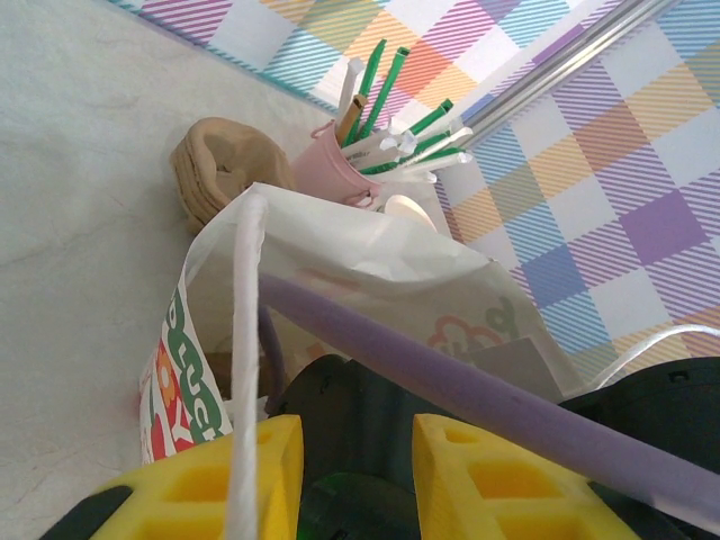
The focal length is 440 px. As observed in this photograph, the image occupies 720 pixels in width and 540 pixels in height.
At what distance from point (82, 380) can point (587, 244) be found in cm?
73.0

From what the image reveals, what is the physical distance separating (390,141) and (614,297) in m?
0.509

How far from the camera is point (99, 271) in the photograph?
0.355 meters

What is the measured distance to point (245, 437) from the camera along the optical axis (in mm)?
75

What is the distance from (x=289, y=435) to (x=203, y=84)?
557 mm

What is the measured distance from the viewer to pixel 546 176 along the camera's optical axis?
795 millimetres

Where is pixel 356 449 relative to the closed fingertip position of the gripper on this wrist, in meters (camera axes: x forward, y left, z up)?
(0.008, 0.000, -0.006)

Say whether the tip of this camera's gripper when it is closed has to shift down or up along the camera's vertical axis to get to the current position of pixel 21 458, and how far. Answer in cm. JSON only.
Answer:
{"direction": "down", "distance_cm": 8.2}

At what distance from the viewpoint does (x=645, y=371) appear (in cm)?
12.8

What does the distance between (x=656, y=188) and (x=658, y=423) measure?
2.284 feet

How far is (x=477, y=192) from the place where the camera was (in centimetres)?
89.0

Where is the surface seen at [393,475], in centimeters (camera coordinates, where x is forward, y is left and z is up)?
(9.7, -0.9, -4.5)

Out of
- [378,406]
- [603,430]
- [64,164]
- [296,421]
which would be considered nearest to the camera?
[603,430]

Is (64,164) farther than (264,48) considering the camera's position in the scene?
No

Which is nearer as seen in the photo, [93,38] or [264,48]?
[93,38]

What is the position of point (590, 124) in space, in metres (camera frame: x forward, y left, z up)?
(0.751, -0.406, 0.252)

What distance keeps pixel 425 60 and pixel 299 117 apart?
0.780 feet

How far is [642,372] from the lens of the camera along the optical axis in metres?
0.128

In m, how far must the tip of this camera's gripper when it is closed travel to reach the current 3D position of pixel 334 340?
0.022

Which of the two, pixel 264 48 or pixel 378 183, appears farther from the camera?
pixel 264 48

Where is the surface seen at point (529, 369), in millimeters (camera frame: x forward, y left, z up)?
(191, -76, -43)

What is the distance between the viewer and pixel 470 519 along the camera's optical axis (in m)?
0.056

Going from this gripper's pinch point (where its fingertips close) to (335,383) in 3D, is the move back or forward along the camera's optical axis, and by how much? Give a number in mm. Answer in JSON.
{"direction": "forward", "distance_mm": 33}

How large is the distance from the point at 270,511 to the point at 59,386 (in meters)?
0.312

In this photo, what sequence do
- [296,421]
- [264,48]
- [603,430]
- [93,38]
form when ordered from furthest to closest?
[264,48] > [93,38] > [296,421] > [603,430]

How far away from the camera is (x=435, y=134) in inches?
20.07

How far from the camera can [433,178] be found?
49.0 cm
